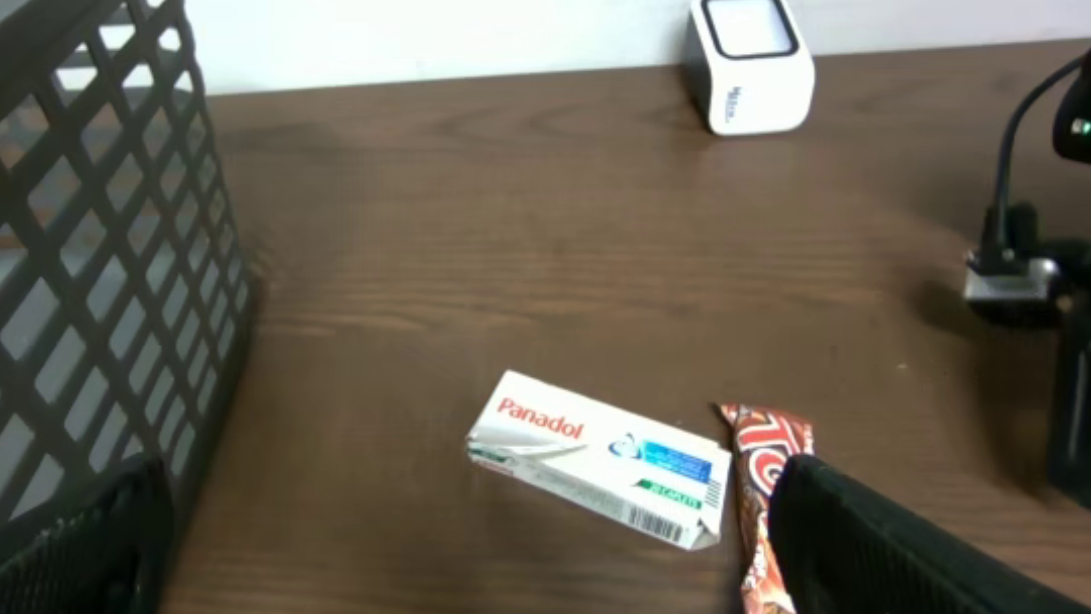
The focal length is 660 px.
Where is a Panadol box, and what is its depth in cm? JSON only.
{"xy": [623, 465], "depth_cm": 33.0}
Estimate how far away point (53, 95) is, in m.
0.204
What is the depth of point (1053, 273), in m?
0.306
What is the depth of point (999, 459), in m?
0.346
